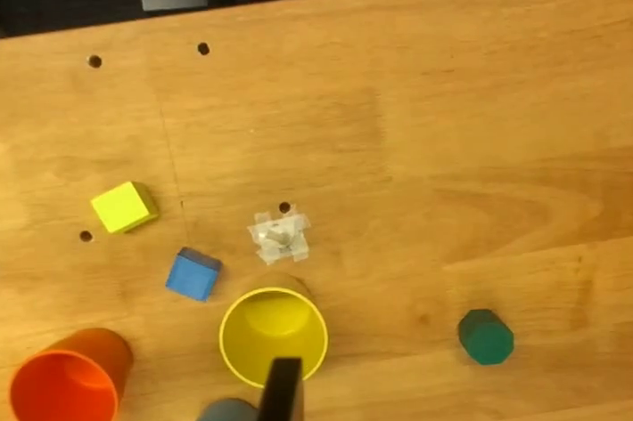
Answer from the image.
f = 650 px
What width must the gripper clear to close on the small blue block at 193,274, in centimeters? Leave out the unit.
3.4
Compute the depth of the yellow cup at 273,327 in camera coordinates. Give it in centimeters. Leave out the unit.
55.5
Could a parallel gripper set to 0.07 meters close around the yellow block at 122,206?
Yes.
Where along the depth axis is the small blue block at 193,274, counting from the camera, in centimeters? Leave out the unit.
50.9
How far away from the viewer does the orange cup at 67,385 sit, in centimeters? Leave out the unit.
54.0
